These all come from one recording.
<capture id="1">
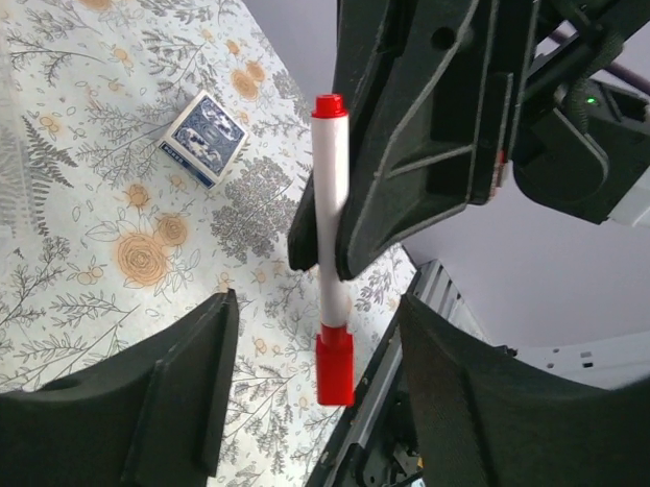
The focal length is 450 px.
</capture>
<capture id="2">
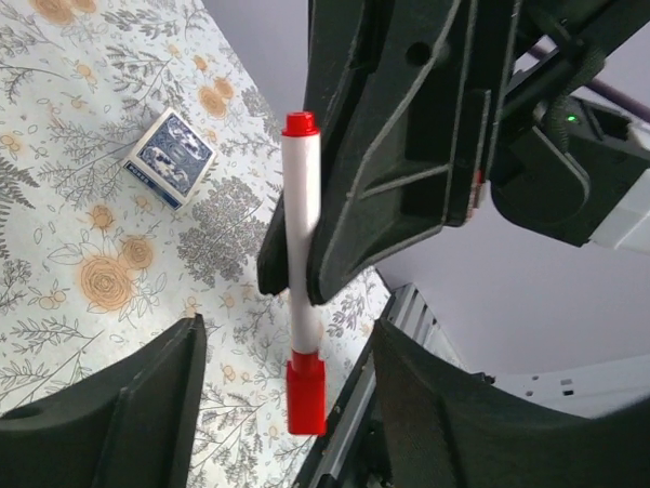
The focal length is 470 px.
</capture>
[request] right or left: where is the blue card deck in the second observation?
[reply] left
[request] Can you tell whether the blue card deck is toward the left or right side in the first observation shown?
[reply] left
